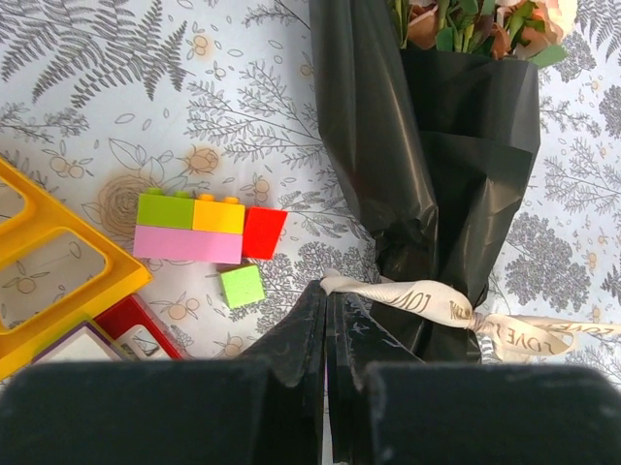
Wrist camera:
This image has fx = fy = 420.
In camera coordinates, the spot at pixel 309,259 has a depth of 32.2 centimeters.
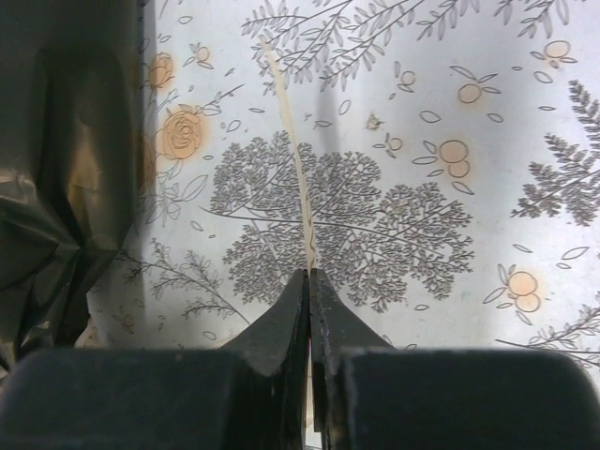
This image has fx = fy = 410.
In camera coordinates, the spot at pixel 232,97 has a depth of 20.9 centimeters.
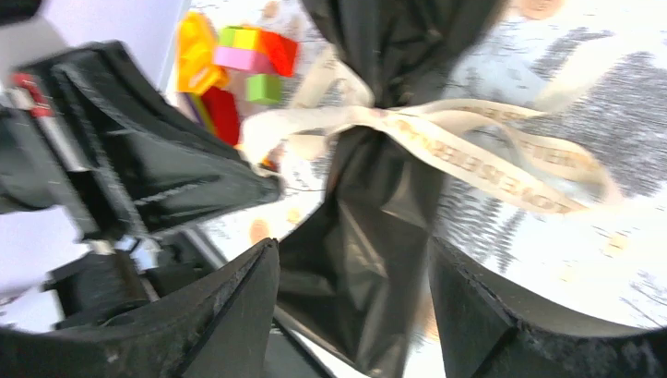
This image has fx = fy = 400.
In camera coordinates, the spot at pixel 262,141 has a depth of 23.8 centimeters.
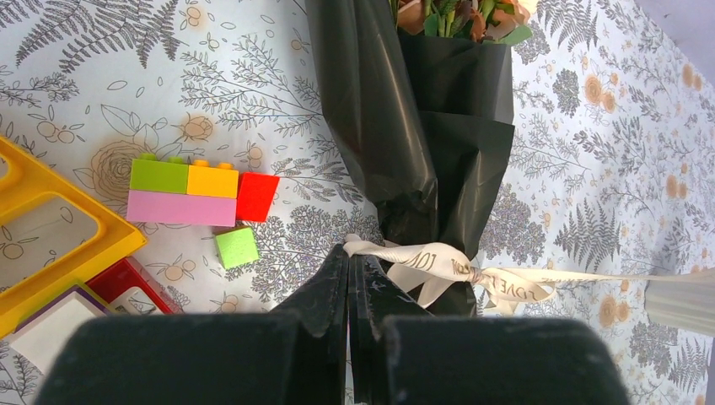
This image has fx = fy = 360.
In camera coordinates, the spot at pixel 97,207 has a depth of 21.5 centimeters.
